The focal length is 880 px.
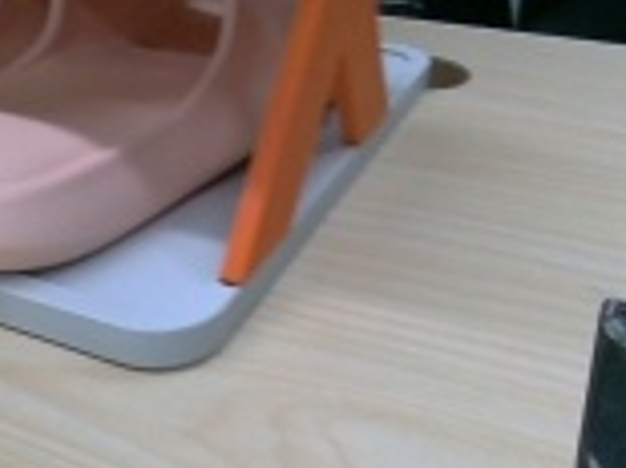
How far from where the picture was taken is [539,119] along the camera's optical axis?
39.8 centimetres

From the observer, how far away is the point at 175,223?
273mm

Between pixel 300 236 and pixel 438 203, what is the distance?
0.206 ft

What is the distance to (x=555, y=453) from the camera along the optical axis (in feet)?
0.711

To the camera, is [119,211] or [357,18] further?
[357,18]

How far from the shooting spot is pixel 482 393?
0.234 m

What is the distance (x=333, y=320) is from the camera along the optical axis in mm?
257

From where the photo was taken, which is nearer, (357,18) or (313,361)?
(313,361)

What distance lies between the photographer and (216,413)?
0.717ft

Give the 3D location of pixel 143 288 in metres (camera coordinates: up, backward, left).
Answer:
(-0.015, -0.240, 0.047)

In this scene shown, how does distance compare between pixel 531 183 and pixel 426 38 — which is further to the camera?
pixel 426 38

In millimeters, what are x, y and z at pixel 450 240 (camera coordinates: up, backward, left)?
(-3, -302, -44)

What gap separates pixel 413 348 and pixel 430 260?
49 mm

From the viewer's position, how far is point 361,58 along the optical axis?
30.2 centimetres

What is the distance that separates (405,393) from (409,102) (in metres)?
0.193

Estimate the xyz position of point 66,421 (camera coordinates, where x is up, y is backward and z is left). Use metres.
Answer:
(-0.047, -0.210, 0.061)

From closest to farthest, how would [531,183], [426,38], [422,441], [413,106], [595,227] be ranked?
1. [422,441]
2. [595,227]
3. [531,183]
4. [413,106]
5. [426,38]

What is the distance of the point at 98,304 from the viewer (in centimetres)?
23.2

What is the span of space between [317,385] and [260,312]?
0.036m

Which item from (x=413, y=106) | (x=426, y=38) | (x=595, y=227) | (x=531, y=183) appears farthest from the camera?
(x=426, y=38)

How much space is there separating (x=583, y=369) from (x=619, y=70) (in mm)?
249

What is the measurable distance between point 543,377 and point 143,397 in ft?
0.346

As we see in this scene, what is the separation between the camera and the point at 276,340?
0.808 feet
